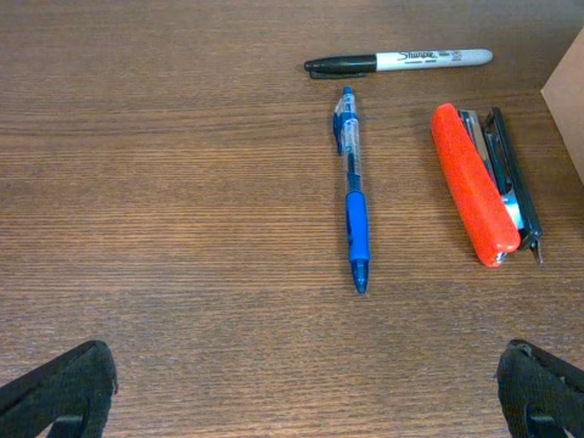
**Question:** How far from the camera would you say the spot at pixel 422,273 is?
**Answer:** roughly 20.6 cm

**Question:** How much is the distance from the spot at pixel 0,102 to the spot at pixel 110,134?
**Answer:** roughly 9.0 cm

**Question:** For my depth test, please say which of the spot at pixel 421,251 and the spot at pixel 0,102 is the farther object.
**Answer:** the spot at pixel 0,102

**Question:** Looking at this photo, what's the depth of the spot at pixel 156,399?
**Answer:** roughly 18.2 cm

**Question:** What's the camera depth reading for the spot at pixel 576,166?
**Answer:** roughly 23.4 cm

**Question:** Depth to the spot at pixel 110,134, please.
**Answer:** roughly 26.5 cm

